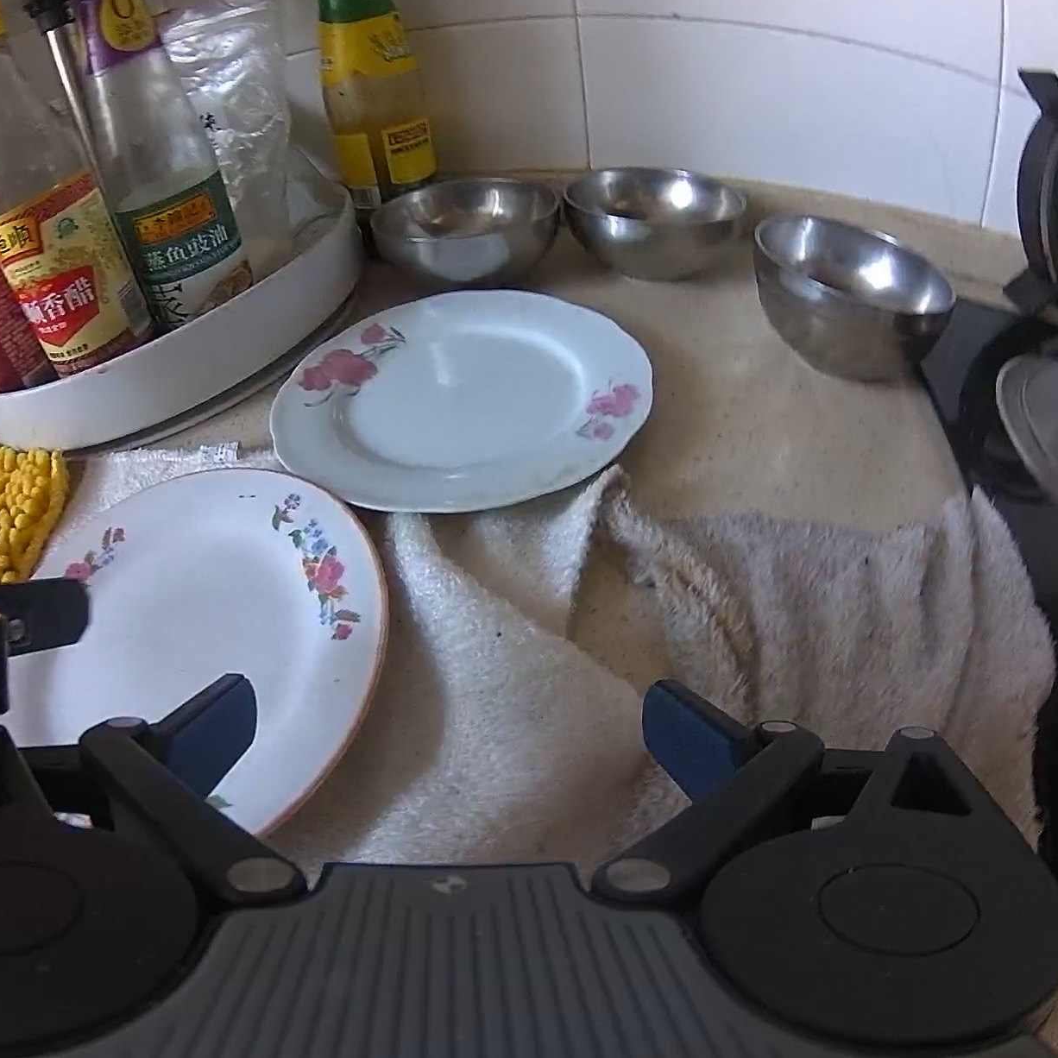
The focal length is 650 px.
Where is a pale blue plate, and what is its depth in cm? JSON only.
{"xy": [466, 397], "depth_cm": 29.1}
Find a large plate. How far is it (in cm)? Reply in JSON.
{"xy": [210, 619], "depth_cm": 22.3}
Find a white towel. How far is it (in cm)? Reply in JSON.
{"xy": [746, 609], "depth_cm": 19.2}
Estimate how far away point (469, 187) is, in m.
0.387
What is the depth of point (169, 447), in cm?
31.9
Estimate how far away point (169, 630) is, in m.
0.224
